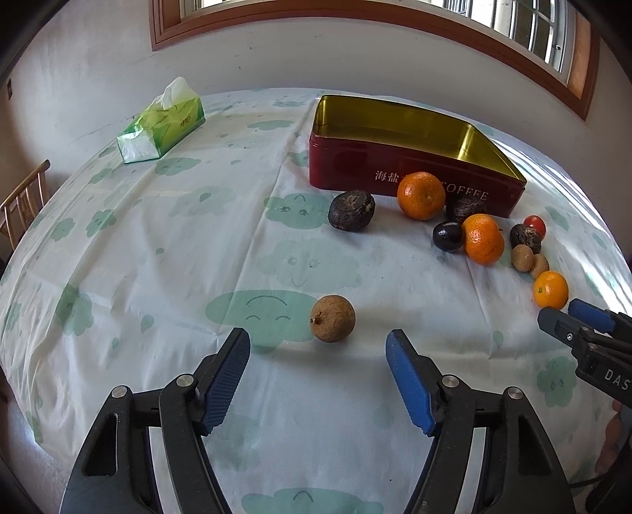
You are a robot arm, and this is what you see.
| the lone brown fruit est. width | 2.4 cm |
| the green tissue pack/the lone brown fruit closer to camera | the lone brown fruit |
| the red toffee tin z distance from camera | 19.5 cm |
